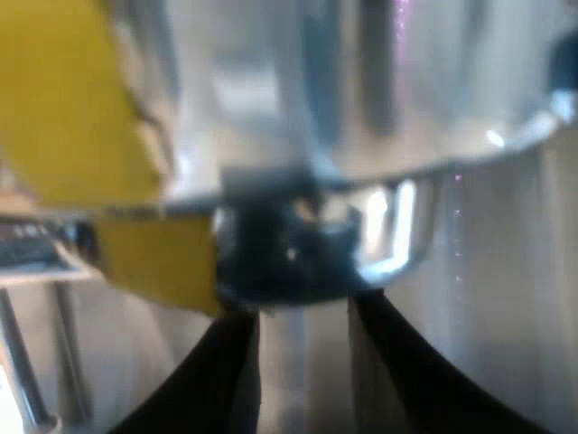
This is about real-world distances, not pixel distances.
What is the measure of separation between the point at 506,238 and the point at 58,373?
15.1cm

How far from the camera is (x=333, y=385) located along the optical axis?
0.186 meters

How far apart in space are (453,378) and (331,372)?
111 millimetres

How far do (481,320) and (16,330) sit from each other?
146 mm

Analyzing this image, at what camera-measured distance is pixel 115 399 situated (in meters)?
0.190

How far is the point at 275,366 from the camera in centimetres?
18.6

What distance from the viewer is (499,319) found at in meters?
0.178

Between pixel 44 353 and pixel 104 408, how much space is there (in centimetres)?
2.8

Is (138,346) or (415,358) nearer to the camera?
(415,358)

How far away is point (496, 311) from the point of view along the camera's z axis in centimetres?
17.7

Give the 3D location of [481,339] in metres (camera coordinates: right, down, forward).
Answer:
(0.060, 0.036, 0.180)

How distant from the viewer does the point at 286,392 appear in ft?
0.615

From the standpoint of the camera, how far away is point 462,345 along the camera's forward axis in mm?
181

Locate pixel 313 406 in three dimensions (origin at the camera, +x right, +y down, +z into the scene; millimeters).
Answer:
(6, 61, 188)

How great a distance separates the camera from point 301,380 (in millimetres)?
186

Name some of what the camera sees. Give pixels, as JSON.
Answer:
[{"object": "dark fitting", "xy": [284, 249]}]

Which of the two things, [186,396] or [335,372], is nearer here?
[186,396]
